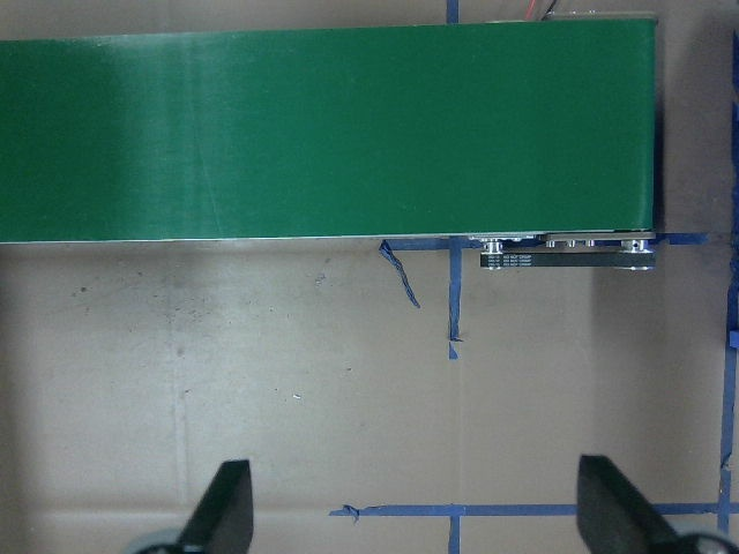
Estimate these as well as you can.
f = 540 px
Prompt: gripper to the glossy green conveyor belt seen at (493, 127): go left or go right?
Response: right

Prompt: How far ahead along the tool axis is the glossy green conveyor belt seen at (493, 127) from the TCP in cm?
Response: 24.6

Prompt: In the wrist camera image, does the gripper need to move up or down to point straight at the glossy green conveyor belt seen at (493, 127)?
Response: up

